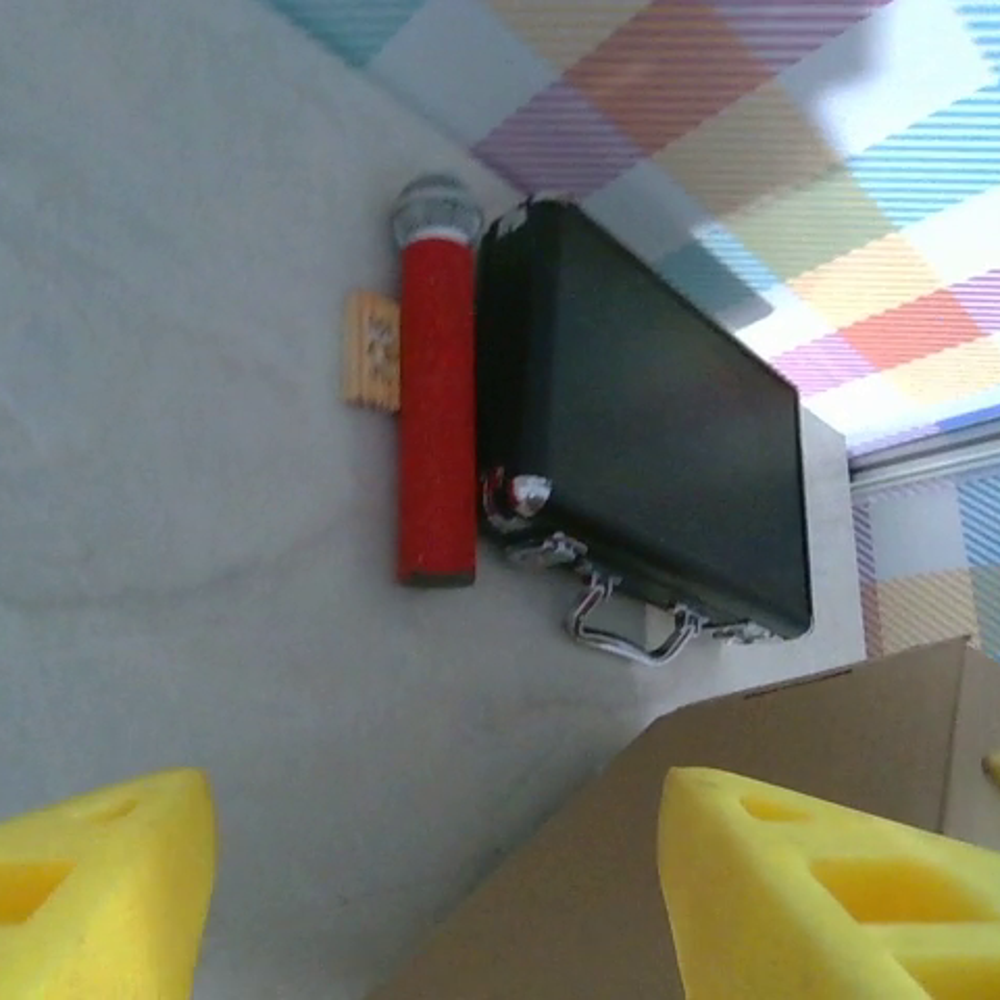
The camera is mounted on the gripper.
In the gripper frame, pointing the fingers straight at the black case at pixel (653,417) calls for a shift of 5 inches to the right and 4 inches down.
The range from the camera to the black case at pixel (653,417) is 19 inches.
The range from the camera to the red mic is 16 inches.
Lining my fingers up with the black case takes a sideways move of 5 inches to the right.
